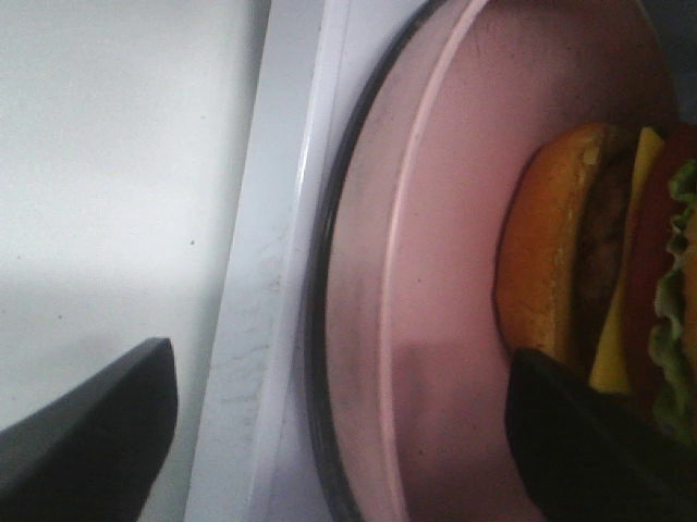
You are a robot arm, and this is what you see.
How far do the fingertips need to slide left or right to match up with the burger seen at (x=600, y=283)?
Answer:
Right by 7.3cm.
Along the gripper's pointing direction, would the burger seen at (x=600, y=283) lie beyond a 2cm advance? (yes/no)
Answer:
Yes.
